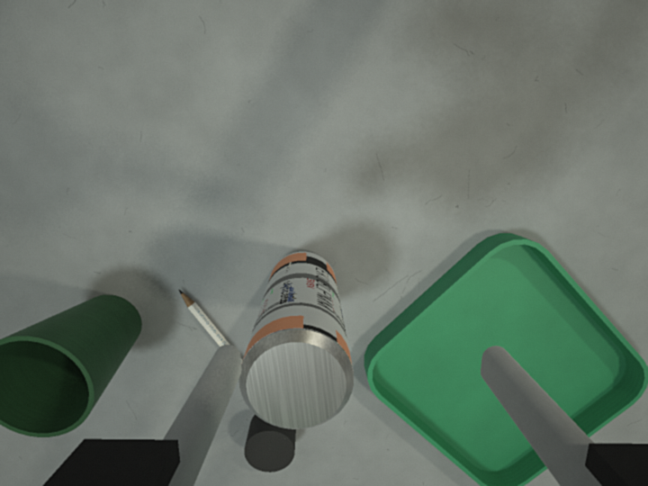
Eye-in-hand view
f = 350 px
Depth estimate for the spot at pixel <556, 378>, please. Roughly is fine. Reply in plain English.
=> I'd estimate 317 mm.
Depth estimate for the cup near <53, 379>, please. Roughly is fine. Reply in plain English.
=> I'd estimate 250 mm.
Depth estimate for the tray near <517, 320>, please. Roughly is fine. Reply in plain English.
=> I'd estimate 301 mm.
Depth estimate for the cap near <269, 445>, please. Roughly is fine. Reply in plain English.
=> I'd estimate 294 mm.
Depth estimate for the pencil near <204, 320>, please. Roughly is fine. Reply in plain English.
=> I'd estimate 286 mm.
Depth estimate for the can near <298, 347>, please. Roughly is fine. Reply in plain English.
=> I'd estimate 154 mm.
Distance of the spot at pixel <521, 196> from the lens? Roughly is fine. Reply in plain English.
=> About 277 mm from the camera.
